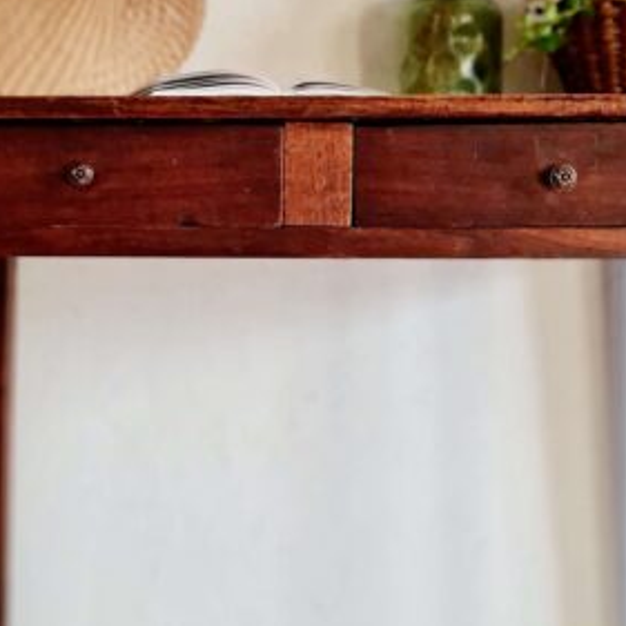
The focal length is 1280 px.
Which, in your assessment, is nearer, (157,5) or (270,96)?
(270,96)

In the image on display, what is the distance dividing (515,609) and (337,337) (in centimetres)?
44

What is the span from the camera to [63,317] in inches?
68.2

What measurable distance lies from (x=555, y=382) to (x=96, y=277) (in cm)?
63

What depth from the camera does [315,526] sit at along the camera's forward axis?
5.73 ft

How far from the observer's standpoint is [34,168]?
1193 mm

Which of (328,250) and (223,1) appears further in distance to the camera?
(223,1)

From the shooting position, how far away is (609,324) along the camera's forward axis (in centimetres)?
172

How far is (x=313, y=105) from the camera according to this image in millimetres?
1167

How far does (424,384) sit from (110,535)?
0.48m

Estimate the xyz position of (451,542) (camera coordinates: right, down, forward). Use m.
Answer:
(0.19, 0.31, 1.74)

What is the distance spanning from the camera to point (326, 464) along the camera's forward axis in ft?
5.71

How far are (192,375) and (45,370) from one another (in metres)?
0.20

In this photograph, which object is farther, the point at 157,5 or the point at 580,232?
the point at 157,5

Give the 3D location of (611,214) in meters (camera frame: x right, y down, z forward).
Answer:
(0.27, -0.09, 1.18)

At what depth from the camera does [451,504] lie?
5.71 ft

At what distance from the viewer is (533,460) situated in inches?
68.3

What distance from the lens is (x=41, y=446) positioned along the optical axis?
5.71 ft

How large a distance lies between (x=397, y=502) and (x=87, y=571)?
434 millimetres

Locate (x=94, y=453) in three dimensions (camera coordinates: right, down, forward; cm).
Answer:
(-30, 19, 174)

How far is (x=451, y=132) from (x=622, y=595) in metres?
0.82
